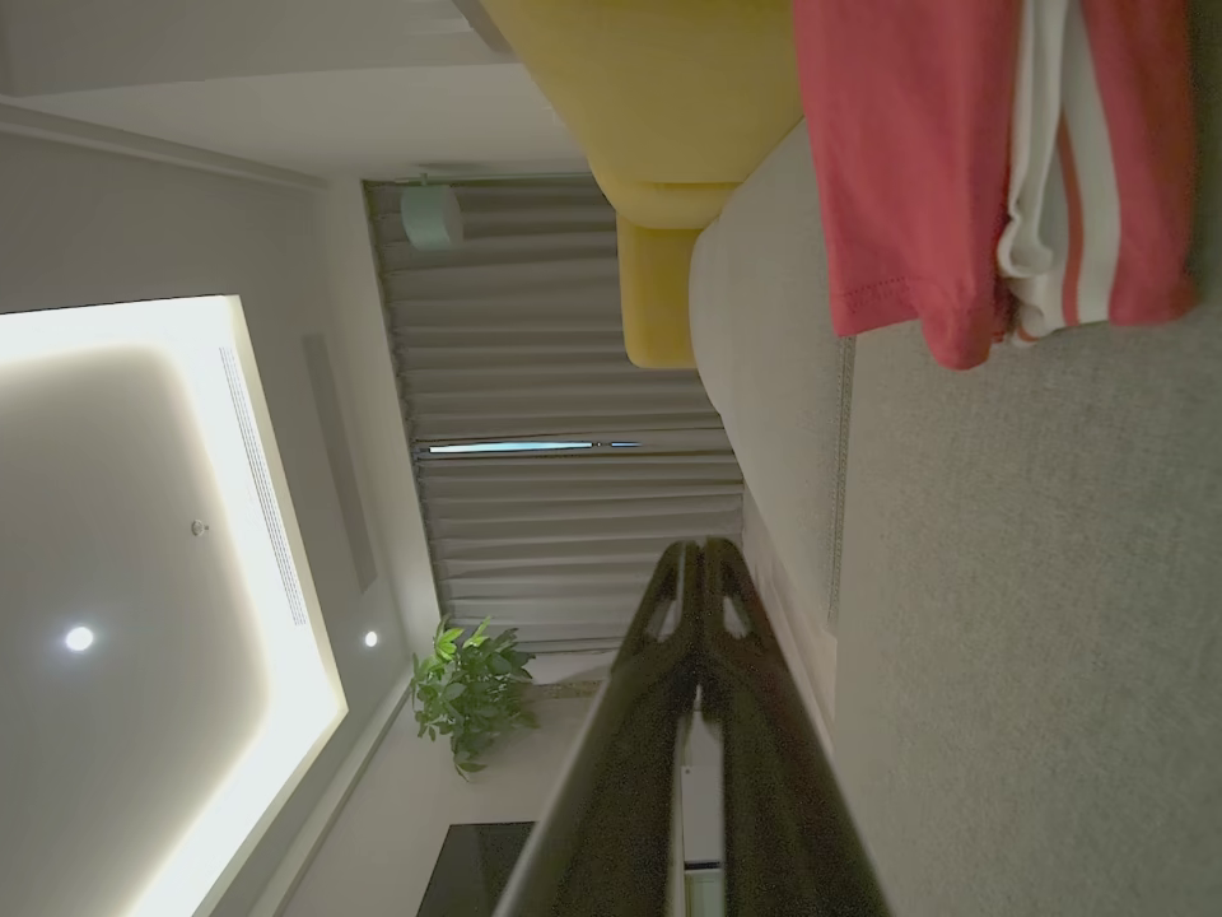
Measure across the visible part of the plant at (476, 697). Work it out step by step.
Actual size: about 57.9 cm
Edge pixels: (413, 703), (522, 693)
Size in the image = sqrt((522 - 413)^2 + (703 - 693)^2) = 109 px
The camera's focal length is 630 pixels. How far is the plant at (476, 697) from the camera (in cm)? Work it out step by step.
Depth = focal length * actual size / size in the image = 630 * 57.9 / 109 = 334.7 cm
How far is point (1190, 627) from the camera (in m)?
0.135
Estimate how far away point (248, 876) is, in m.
2.622
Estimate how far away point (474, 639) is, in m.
3.631
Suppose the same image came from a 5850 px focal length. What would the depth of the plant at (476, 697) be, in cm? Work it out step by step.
Depth = focal length * actual size / size in the image = 5850 * 57.9 / 109 = 3107.5 cm
